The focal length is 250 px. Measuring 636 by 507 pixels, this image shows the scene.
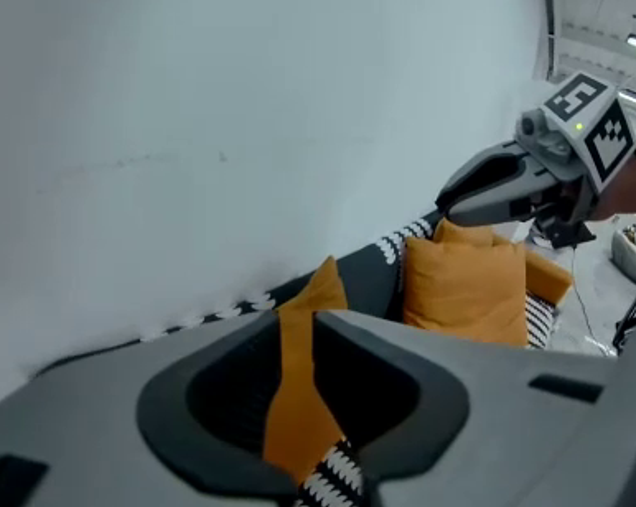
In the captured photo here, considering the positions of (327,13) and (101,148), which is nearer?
(101,148)

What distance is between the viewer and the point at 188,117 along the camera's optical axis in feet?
0.78

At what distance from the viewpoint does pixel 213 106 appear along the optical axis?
24.9cm

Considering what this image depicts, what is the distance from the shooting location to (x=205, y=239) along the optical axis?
13.79 inches

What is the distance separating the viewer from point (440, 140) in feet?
2.37

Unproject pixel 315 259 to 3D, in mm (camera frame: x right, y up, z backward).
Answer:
(-5, -13, -563)

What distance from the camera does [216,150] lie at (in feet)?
0.94

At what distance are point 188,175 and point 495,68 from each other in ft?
4.49

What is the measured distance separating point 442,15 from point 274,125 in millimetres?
577

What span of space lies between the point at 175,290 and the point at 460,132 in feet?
3.41

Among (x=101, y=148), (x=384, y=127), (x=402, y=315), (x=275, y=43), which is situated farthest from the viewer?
(x=402, y=315)

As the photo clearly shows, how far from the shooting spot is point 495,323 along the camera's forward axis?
0.71 metres

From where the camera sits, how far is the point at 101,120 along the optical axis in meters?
0.18

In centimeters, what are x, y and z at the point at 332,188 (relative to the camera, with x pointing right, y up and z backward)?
(2.9, 12.7, -47.9)

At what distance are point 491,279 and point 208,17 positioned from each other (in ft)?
2.92

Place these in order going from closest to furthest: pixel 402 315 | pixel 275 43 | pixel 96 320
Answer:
pixel 275 43 < pixel 96 320 < pixel 402 315

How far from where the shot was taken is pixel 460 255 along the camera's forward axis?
2.297 feet

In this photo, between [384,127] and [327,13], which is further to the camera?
[384,127]

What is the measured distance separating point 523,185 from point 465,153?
3.269 feet

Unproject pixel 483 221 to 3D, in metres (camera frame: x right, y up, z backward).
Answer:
(0.155, 0.024, -0.213)

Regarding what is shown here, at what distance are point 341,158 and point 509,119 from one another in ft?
4.96

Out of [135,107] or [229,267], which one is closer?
[135,107]

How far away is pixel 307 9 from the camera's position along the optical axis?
23.9cm
